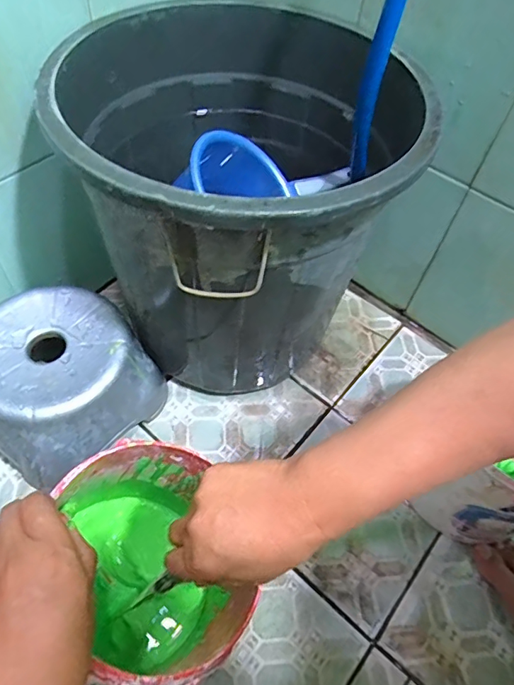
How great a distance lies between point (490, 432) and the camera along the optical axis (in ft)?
0.922

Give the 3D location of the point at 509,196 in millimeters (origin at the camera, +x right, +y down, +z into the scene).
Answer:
(294, -170, 572)

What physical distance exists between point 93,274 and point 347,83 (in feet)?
1.429

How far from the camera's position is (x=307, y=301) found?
53.5cm

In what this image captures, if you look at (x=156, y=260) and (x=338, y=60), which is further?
(x=338, y=60)

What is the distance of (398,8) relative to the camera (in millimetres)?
415

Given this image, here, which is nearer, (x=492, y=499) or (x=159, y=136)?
(x=492, y=499)

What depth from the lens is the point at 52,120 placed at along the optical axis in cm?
40.8

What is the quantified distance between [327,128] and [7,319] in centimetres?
47.5

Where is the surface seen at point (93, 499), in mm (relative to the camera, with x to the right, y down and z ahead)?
(-186, 178, 553)

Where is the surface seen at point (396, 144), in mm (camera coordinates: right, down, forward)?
(157, -224, 550)

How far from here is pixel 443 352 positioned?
0.766 meters

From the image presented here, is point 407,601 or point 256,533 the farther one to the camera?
point 407,601

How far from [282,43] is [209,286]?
0.344m

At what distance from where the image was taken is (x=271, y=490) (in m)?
0.333

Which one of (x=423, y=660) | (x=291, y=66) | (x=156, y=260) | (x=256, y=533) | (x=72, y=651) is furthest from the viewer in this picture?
(x=291, y=66)

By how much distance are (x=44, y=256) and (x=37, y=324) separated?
0.142 meters

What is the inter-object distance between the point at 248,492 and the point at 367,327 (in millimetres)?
496

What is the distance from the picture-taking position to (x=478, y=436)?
283 mm

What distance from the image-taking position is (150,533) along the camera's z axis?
1.755ft

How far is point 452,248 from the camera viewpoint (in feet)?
2.214

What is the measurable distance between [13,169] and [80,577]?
0.459 meters

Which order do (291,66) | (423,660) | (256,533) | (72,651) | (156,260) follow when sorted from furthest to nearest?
(291,66) → (423,660) → (156,260) → (256,533) → (72,651)
